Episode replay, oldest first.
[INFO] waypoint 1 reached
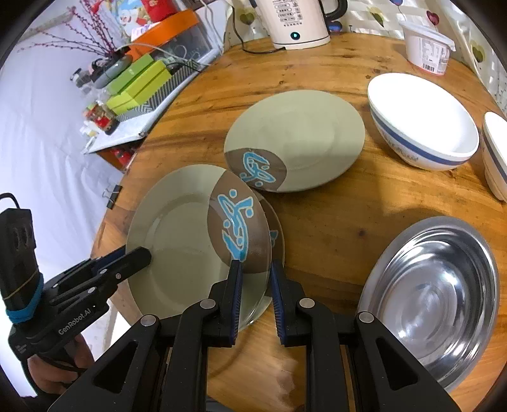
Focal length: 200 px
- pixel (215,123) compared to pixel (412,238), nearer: pixel (412,238)
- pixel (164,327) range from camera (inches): 2.6
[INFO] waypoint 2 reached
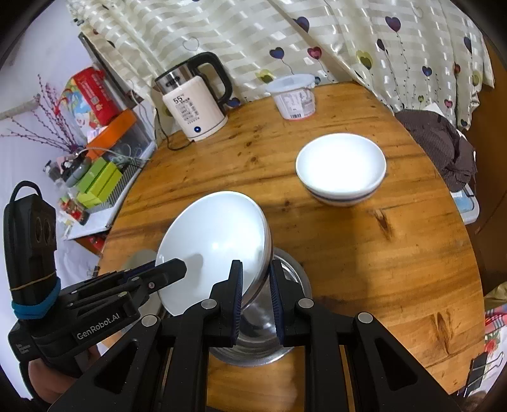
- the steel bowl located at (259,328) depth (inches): 7.5
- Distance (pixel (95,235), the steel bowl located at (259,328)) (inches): 47.5
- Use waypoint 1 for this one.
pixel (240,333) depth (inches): 5.6
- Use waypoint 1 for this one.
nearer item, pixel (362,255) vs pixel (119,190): pixel (362,255)
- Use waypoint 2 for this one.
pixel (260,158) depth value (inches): 14.5
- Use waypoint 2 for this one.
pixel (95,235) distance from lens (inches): 35.7
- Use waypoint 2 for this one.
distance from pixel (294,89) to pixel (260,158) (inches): 6.5
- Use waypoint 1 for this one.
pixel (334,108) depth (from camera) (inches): 7.0
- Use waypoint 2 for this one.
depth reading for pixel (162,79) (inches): 15.4
